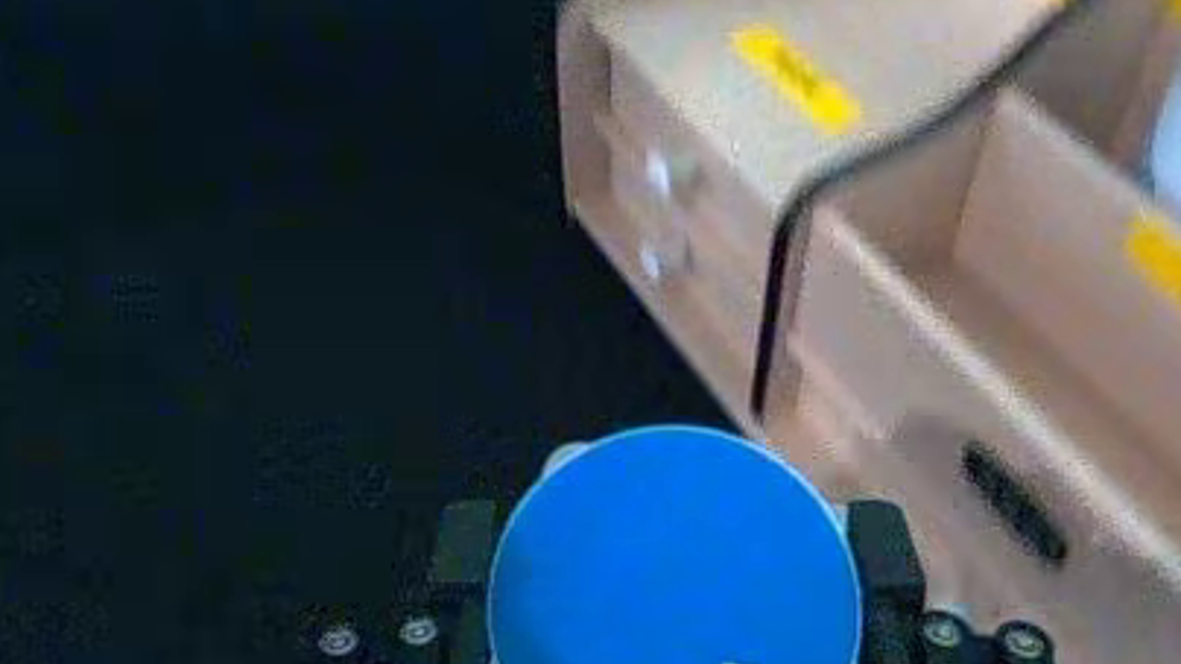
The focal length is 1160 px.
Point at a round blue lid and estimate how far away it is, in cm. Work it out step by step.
Location: (673, 583)
Opposite edges: (489, 602), (857, 602)
Apparent size = 857 - 489 = 368 px
True size: about 4.7 cm
Depth = focal length * true size / apparent size = 1160 * 4.7 / 368 = 14.8 cm
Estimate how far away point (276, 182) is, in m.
0.419
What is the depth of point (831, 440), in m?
0.327
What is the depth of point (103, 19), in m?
0.492
